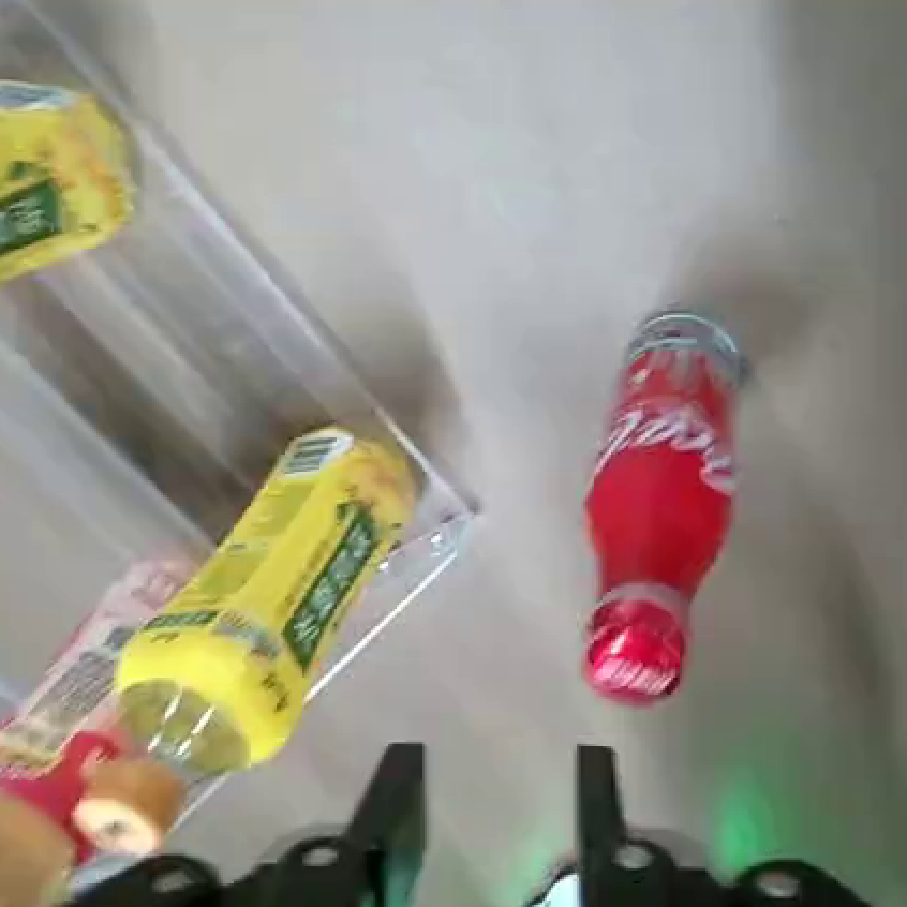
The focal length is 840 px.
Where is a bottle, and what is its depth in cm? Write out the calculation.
Location: (659, 504)
Opposite edges: (590, 491), (728, 525)
Size in pixels = sqrt((728 - 590)^2 + (525 - 491)^2) = 142 px
Physical size ≈ 4.4 cm
Distance = focal length * physical size / size in pixels = 840 * 4.4 / 142 = 26.0 cm
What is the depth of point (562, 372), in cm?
38.8
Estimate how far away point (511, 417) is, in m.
0.41
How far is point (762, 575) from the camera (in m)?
0.43
